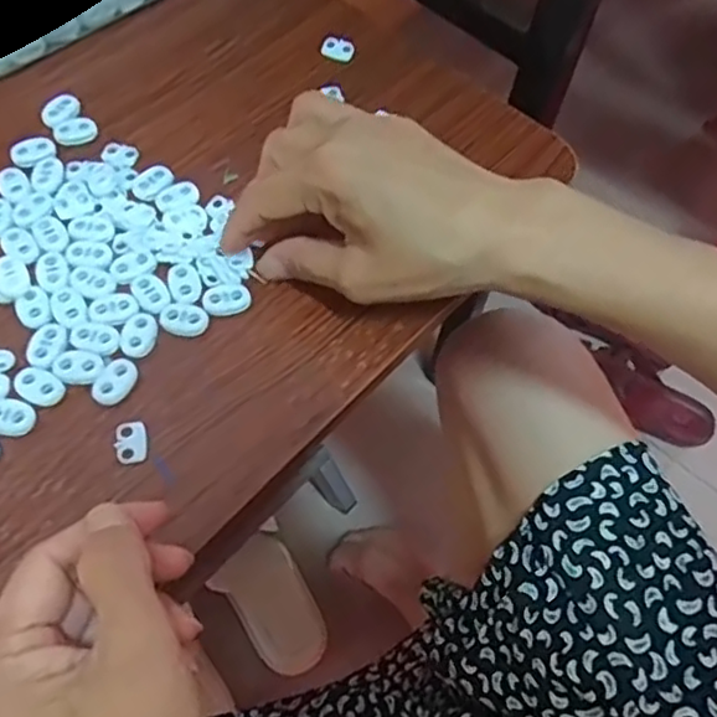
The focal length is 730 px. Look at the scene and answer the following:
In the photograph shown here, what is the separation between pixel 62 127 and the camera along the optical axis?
0.401 m

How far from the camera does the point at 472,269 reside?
0.308 metres

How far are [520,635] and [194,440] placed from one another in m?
0.231

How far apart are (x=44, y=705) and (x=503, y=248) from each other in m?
0.232

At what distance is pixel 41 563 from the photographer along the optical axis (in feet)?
0.838

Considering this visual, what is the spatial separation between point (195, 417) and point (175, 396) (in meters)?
0.014

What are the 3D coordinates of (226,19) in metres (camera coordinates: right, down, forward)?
(-0.082, -0.212, 0.459)

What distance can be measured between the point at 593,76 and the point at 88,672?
133.7 cm

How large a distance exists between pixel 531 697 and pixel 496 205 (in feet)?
0.924

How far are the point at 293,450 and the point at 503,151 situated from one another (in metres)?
0.216

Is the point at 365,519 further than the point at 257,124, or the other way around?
the point at 365,519

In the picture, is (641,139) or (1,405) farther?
(641,139)

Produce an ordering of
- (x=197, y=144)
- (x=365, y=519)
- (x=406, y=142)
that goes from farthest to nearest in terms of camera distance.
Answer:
(x=365, y=519) → (x=197, y=144) → (x=406, y=142)

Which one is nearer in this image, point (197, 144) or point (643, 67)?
point (197, 144)

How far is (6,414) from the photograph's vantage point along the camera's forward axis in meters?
0.322

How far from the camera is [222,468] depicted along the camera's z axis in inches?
12.73

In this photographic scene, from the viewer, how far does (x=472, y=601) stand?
1.589 feet

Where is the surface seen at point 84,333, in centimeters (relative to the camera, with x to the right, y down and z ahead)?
(-12.8, -1.2, 34.3)

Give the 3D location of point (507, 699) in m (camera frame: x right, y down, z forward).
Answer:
(0.087, 0.199, 0.429)

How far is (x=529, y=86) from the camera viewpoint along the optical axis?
523mm

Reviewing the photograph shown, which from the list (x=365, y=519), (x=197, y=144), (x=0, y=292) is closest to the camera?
(x=0, y=292)

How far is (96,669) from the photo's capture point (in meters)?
0.233

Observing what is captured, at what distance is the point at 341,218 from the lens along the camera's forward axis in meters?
0.309
